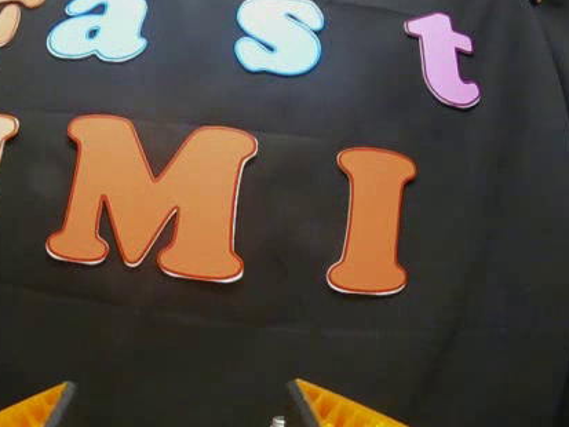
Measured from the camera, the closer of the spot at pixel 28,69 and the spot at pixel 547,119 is the spot at pixel 28,69.
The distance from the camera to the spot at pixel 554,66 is 1058mm.
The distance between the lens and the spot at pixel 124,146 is 821mm.
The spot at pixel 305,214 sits 849mm from the camera.
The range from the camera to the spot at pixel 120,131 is 829mm.
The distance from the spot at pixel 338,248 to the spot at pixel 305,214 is 98mm.
